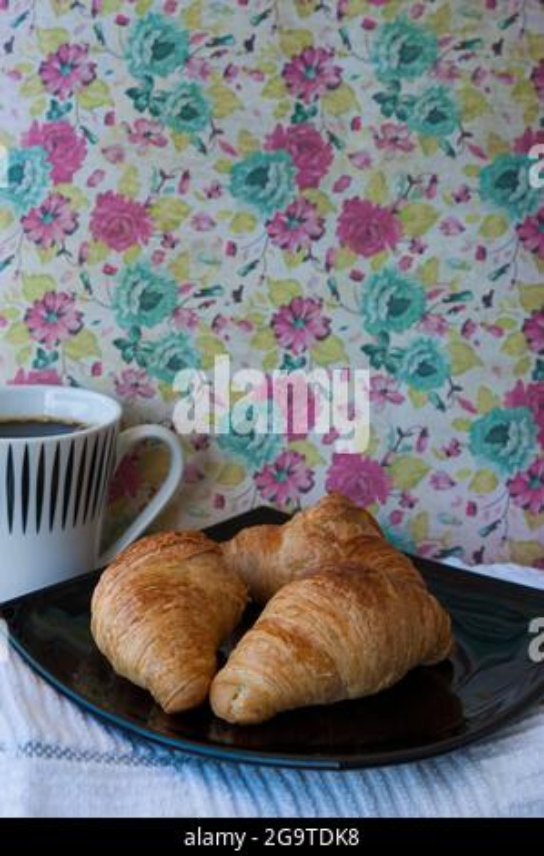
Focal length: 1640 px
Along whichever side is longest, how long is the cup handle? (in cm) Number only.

7.1

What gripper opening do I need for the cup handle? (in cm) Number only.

3.2

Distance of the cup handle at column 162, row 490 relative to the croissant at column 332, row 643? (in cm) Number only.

18.7

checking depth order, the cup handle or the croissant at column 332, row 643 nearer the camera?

croissant

